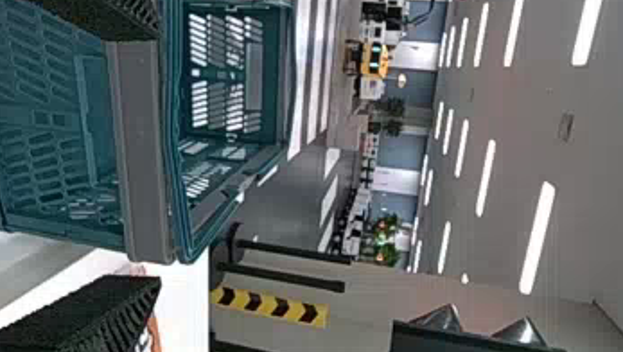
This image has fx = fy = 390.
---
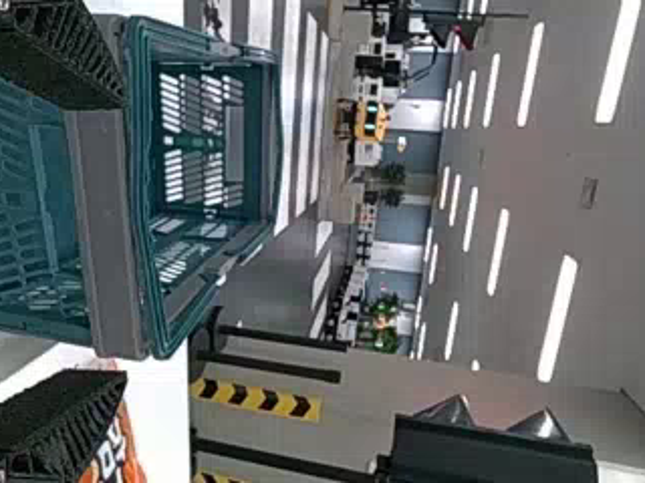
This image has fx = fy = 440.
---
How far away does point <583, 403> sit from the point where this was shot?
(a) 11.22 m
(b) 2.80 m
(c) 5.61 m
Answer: (b)
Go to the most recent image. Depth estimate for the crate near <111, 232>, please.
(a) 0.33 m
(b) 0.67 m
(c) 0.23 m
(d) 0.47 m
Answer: (c)
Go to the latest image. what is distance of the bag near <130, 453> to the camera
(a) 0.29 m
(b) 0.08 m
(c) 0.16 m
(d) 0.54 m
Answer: (d)
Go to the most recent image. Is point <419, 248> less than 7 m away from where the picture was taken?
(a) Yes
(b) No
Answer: (b)
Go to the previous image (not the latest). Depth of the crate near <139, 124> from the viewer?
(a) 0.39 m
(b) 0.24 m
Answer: (b)
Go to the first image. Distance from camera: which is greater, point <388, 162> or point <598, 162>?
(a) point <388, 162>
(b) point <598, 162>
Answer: (a)
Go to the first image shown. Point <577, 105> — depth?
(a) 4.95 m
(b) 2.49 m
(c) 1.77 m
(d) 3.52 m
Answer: (d)
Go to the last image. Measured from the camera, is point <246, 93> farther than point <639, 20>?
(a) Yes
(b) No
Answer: (b)
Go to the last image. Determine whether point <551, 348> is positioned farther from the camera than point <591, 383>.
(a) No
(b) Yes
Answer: (b)
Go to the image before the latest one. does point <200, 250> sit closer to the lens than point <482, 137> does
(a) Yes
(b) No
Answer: (a)
